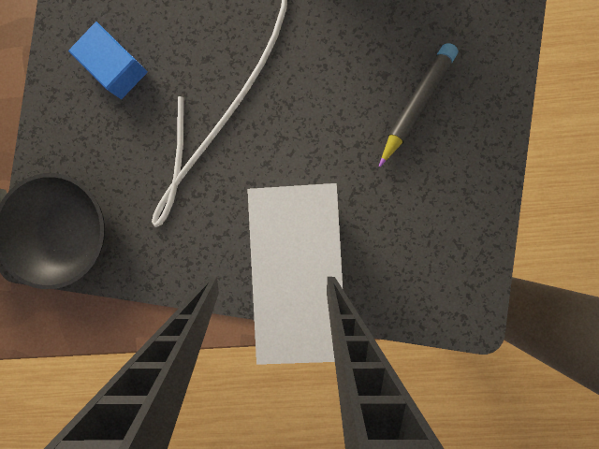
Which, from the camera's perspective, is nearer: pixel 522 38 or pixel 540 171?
pixel 522 38

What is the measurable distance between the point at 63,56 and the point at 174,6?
10.0 cm

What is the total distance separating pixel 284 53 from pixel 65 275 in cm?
24.0

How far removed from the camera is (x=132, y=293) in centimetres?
24.0

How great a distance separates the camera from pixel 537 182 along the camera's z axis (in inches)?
35.71

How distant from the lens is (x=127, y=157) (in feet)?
0.797

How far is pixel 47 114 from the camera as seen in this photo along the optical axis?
0.247m

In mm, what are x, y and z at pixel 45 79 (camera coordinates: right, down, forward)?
(-208, -119, 248)

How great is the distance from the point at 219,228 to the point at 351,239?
103mm

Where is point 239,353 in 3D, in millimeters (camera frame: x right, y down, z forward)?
(-188, 401, 943)

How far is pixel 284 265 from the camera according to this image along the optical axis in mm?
161

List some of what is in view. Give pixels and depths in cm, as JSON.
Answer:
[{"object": "block", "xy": [293, 270], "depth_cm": 16.0}, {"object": "bowl", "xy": [50, 231], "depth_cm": 24.1}, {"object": "marker", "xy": [419, 99], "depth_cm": 21.9}]

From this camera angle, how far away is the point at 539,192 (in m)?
0.906

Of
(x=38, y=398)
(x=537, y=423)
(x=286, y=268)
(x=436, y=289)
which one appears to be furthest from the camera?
(x=38, y=398)

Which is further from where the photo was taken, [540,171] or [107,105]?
[540,171]

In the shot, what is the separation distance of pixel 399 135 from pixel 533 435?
1142 mm

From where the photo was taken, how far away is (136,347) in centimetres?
24.2

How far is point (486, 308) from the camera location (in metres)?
0.226
